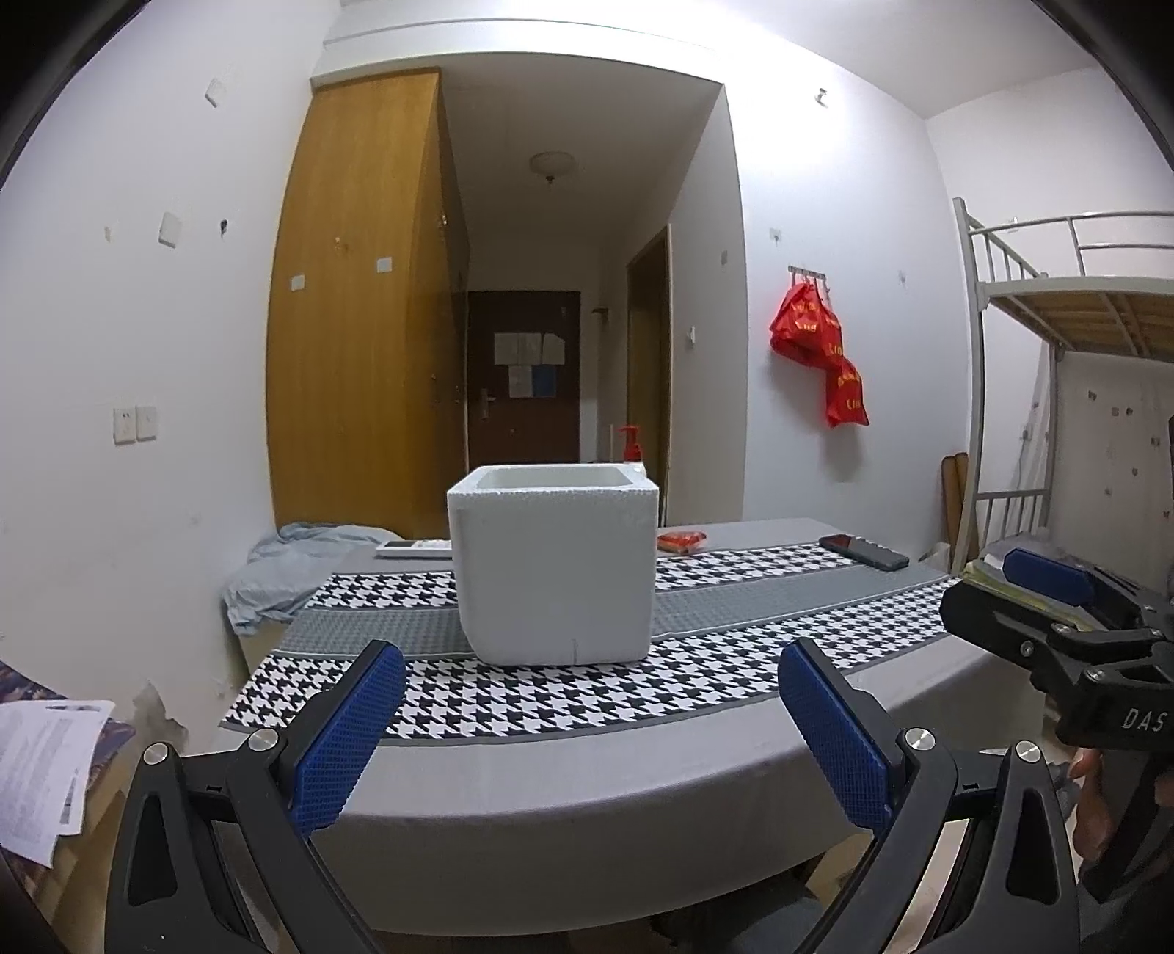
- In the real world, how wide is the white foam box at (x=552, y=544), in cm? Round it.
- 17 cm
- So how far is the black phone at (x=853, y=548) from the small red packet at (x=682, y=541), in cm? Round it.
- 30 cm
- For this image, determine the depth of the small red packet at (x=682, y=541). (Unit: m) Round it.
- 0.71 m
